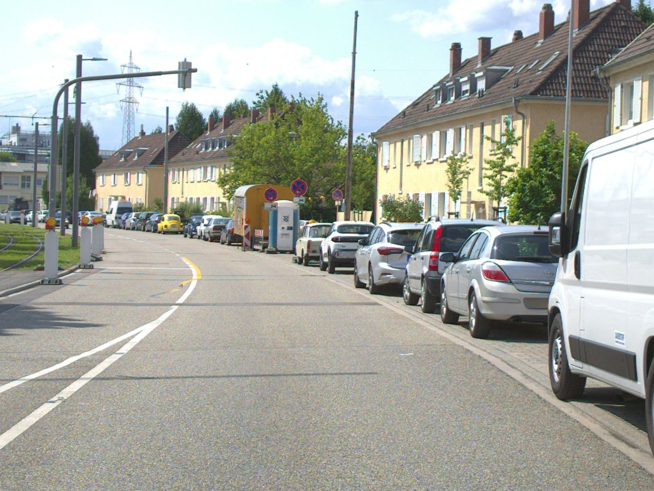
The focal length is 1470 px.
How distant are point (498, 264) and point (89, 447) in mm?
9856

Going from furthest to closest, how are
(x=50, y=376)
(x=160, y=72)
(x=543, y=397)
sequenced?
1. (x=160, y=72)
2. (x=50, y=376)
3. (x=543, y=397)

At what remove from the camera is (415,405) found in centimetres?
1173

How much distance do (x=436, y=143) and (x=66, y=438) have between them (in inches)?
2552

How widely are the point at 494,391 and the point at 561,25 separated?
55373 millimetres

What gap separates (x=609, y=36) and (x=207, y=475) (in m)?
52.4

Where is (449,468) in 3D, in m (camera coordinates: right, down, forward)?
(0.74, 1.33, 8.86)

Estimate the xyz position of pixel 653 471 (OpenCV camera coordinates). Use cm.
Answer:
(193, 133, 877)

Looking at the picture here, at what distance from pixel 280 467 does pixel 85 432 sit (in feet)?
6.15

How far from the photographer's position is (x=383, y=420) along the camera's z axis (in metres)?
11.0

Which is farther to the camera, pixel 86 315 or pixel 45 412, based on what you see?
pixel 86 315

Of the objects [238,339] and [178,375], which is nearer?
[178,375]

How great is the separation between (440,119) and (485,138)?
7.42 metres

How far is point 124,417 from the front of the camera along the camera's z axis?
10825 millimetres

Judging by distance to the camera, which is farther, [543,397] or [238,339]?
[238,339]

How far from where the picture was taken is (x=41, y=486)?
26.5ft

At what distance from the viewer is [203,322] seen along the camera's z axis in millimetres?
20479

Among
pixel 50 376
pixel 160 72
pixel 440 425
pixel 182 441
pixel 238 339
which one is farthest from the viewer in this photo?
pixel 160 72

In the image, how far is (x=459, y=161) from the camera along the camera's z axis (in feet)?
227

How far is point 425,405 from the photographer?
461 inches

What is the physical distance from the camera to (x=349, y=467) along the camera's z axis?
8816 mm

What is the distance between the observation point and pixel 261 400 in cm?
1195

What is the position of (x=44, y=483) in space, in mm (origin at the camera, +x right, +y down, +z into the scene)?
(-1582, 1320, 8214)
